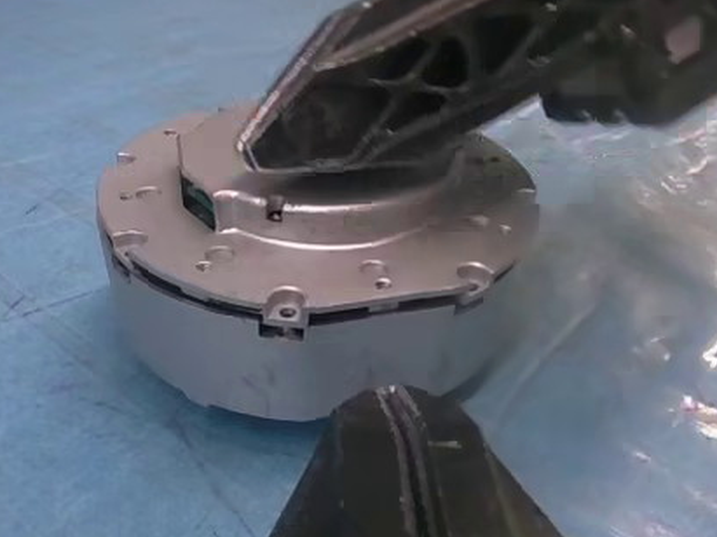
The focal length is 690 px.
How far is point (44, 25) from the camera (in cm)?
35.5
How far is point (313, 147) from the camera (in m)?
0.121
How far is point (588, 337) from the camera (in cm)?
17.2
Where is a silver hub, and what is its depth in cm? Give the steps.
Location: (278, 297)
Endpoints: (102, 243), (496, 291)
Apparent size = √((496 − 102)² + (291 − 243)²) = 397 px
Actual size ≈ 7.6 cm
Depth = focal length × actual size / apparent size = 690 × 7.6 / 397 = 13.2 cm
